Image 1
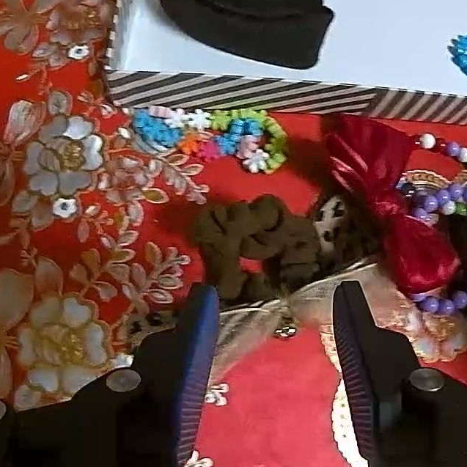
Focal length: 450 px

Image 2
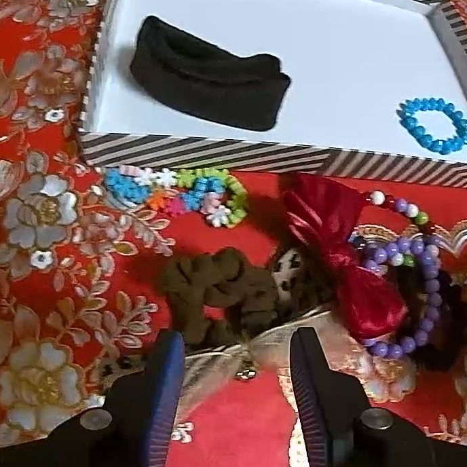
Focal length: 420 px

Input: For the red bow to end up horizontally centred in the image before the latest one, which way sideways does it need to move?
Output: left
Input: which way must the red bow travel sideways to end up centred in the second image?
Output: left
